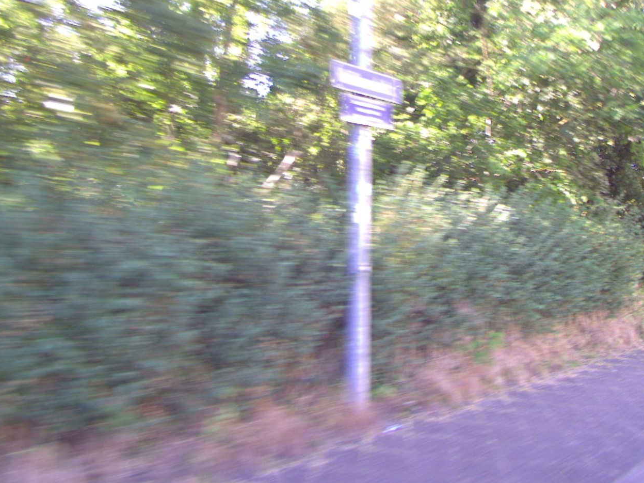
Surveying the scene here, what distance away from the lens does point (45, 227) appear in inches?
114

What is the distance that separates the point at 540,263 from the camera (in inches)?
222

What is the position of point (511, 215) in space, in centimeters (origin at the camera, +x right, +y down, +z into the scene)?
(200, -26, 533)

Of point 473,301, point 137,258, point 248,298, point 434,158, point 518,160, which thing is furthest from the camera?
point 518,160

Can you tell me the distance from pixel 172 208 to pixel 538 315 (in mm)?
4554

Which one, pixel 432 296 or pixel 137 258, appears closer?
pixel 137 258

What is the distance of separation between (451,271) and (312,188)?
1631 mm

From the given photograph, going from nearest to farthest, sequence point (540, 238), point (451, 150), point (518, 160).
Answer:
point (540, 238) < point (451, 150) < point (518, 160)

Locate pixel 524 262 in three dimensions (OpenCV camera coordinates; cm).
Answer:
(219, 21, 546)

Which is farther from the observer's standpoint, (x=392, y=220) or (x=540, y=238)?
(x=540, y=238)

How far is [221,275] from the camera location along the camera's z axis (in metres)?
3.59

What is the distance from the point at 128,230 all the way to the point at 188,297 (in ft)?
1.82

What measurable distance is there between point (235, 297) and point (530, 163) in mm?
5321

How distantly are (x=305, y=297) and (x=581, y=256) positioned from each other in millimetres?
3598

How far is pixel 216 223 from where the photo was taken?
12.6 feet

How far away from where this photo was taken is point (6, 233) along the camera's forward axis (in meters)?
2.74

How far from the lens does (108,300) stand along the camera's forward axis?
115 inches

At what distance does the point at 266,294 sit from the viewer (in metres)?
3.66

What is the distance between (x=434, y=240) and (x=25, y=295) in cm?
327

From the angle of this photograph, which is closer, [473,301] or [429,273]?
[429,273]

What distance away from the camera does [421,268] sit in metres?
4.86

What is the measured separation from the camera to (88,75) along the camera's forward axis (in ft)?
10.8

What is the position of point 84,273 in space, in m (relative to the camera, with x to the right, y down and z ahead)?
(-1.36, 0.17, 2.98)
